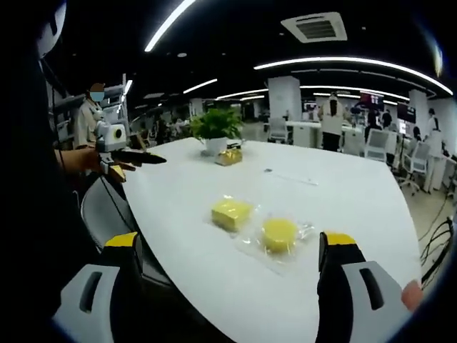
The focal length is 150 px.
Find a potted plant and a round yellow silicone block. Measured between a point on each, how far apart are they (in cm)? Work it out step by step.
Potted plant: at (218, 125), depth ≈ 92.6 cm
Round yellow silicone block: at (280, 231), depth ≈ 29.1 cm
Offset in the image plane ≈ 45.0 cm
Depth offset = 92.6 − 29.1 = 63.5 cm
Total distance = √(offset in the image plane² + depth offset²) = √(45.0² + 63.5²) = 77.8 cm
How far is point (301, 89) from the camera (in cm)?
490.4
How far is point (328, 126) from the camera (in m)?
2.149
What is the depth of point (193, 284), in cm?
22.0
